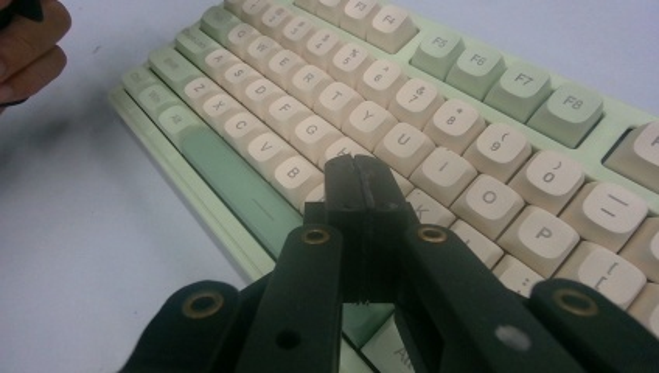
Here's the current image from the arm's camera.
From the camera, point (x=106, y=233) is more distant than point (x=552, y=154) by 57 millimeters.
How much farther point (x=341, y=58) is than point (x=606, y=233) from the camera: 54 millimeters.
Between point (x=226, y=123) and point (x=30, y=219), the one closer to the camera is point (x=226, y=123).
